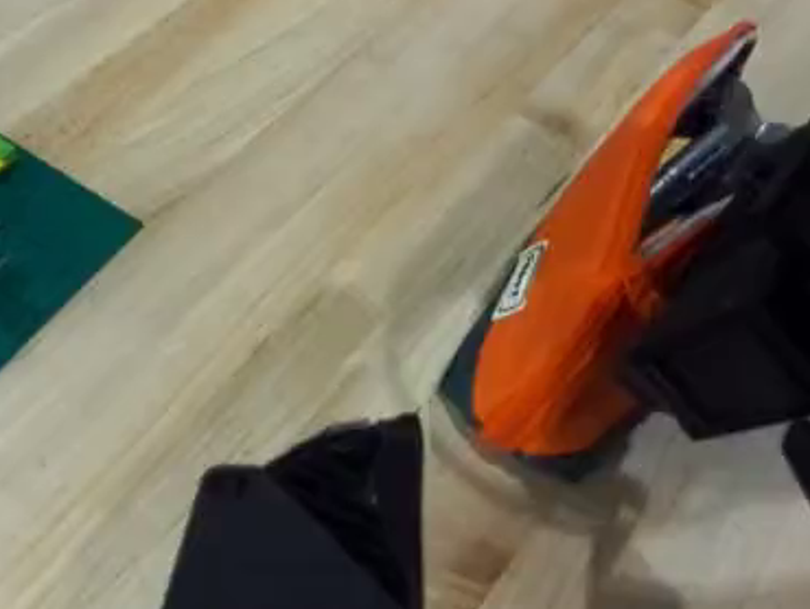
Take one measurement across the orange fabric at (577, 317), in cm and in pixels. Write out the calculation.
Physical span ≈ 16.2 cm
Opposite edges: (531, 455), (659, 80)
Span in pixels = √((659 − 531)² + (455 − 80)²) = 396 px
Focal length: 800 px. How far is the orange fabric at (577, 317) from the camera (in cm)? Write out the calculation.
Distance from the camera = focal length × physical span ÷ span in pixels = 800 × 16.2 ÷ 396 = 32.7 cm
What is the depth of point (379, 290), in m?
0.383
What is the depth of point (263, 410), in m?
0.350
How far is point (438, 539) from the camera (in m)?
0.337
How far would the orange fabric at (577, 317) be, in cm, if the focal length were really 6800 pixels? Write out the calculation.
Distance from the camera = focal length × physical span ÷ span in pixels = 6800 × 16.2 ÷ 396 = 278.2 cm
